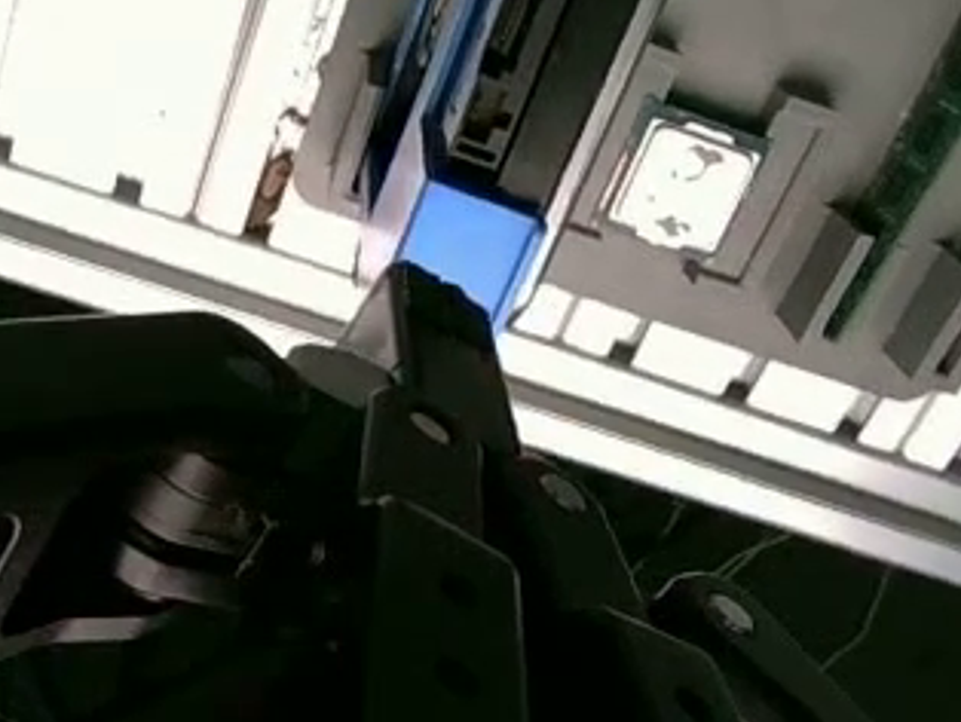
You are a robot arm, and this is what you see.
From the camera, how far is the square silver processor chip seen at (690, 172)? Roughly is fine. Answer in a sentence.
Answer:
The camera sees the square silver processor chip seen at (690, 172) at a depth of 13 inches.
